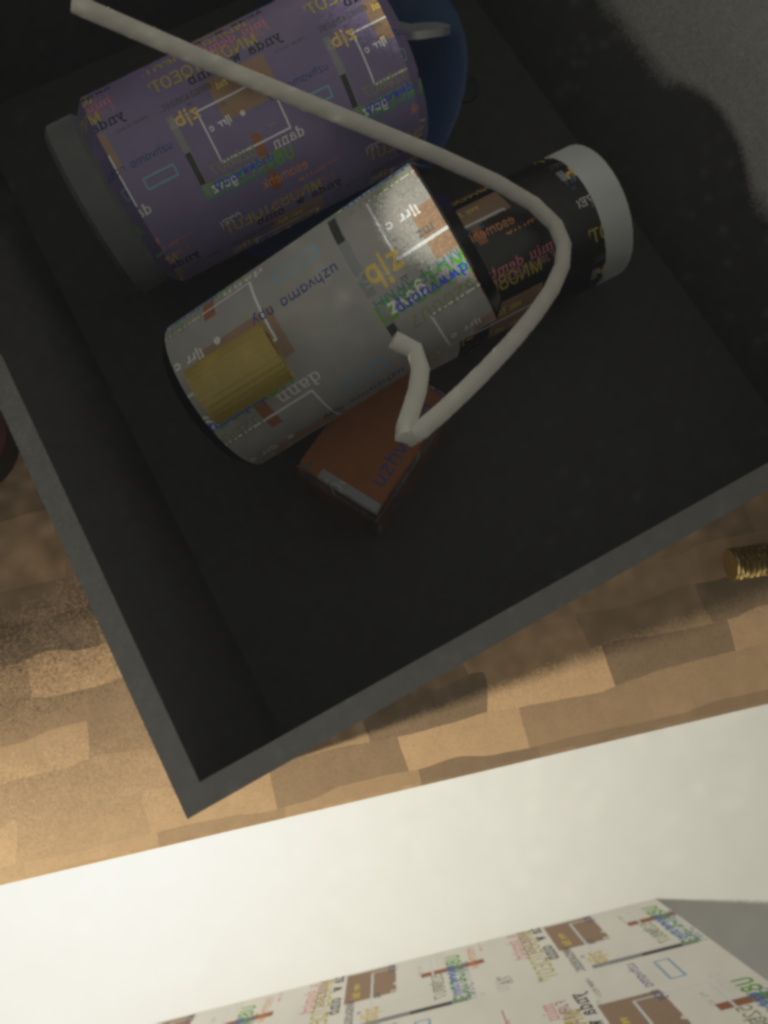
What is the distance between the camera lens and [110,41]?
16.95 inches

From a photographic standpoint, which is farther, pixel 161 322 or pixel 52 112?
pixel 52 112

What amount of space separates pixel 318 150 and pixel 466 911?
0.935 metres

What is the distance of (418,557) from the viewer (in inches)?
14.44

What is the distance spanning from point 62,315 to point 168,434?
7.3cm

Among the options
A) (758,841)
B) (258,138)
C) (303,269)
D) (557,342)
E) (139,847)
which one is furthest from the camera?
(758,841)

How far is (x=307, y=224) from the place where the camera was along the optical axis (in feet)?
1.267

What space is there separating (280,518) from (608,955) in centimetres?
71.9

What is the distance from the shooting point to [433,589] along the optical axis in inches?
14.29

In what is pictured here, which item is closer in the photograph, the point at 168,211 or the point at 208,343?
the point at 208,343

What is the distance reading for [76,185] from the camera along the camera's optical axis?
29.9 centimetres

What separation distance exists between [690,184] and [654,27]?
0.068m

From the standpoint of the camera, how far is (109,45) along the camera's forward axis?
0.432 meters

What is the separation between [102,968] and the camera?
3.123ft

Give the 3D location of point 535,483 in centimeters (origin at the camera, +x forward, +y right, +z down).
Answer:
(37.6, 7.5, -1.4)

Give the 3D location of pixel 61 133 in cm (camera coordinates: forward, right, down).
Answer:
(30.4, -12.9, -15.1)

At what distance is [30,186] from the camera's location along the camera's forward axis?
0.417 m
